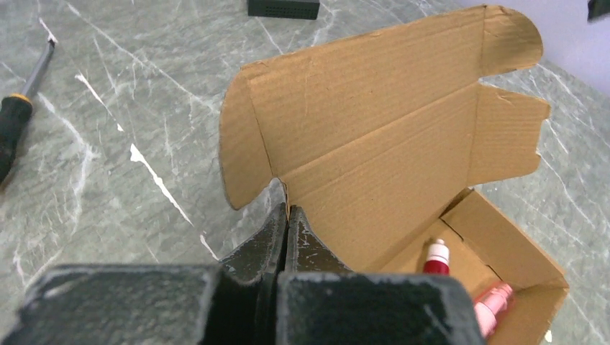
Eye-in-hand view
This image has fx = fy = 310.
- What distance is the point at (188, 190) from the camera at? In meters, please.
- about 0.271 meters
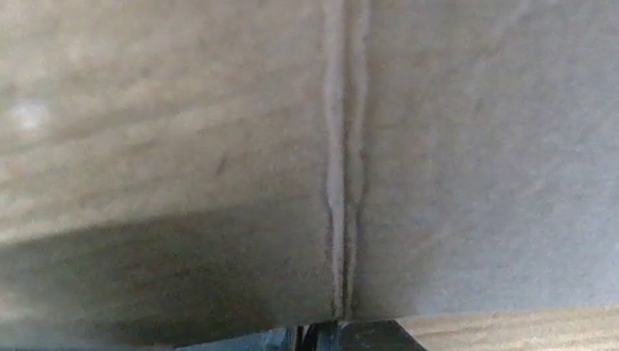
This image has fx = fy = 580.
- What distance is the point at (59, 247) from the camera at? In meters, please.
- about 0.066 meters
